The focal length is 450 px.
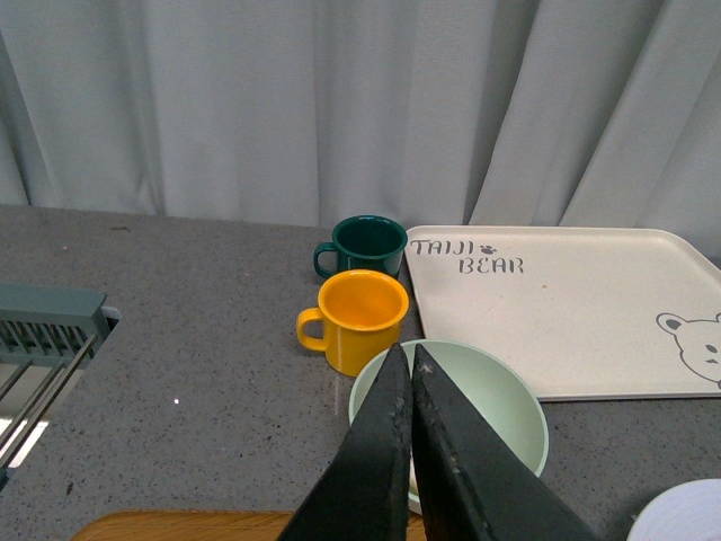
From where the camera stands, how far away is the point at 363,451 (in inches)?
2.64

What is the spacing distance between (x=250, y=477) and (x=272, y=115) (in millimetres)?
376

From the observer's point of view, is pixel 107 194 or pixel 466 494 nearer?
pixel 466 494

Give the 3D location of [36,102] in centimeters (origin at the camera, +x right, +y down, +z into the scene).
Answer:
(-36.3, -19.7, 50.0)

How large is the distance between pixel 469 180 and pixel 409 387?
1.672 ft

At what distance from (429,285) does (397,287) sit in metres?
0.124

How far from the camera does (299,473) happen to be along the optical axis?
0.322m

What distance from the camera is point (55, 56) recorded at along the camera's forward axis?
0.475 m

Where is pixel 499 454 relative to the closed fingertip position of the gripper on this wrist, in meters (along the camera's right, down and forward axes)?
(0.011, 0.008, -0.035)

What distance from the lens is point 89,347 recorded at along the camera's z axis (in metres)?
0.452

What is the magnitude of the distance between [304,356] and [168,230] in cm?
29.1

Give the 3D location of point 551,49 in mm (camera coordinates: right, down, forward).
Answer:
(192, -229, 448)

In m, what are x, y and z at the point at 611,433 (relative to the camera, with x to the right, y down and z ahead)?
(0.207, 0.129, 0.368)

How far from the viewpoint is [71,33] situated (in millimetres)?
465

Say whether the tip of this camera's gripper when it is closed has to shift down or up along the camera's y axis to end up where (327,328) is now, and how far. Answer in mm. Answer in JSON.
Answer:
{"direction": "down", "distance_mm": 24}

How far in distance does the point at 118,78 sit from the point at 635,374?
2.044 ft

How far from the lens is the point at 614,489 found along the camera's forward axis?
329 mm

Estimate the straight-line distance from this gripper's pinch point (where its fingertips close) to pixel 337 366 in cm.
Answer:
30.2

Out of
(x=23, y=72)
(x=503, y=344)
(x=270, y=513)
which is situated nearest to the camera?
(x=270, y=513)

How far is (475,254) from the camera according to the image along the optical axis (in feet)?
1.833

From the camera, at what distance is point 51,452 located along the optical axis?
1.071 feet

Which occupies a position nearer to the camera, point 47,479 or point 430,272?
point 47,479

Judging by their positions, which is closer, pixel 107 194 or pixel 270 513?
pixel 270 513

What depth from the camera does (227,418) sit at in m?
0.355

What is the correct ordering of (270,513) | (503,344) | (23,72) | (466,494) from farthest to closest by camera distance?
(23,72) → (503,344) → (270,513) → (466,494)

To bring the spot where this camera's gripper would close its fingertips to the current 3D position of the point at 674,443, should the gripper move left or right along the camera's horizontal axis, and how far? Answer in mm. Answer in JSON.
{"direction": "right", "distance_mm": 246}

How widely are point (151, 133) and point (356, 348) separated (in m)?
0.381
